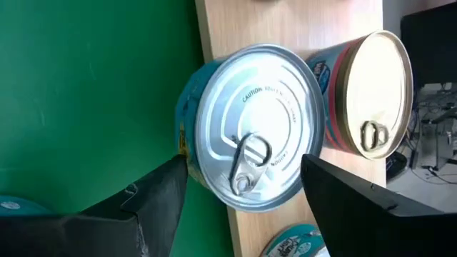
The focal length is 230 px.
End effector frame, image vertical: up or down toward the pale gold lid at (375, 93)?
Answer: Up
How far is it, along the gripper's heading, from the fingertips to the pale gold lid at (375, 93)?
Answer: 5.6 centimetres
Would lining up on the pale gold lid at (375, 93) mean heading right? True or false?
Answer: True
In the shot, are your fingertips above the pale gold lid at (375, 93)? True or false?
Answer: False
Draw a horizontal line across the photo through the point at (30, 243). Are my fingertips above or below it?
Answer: Above
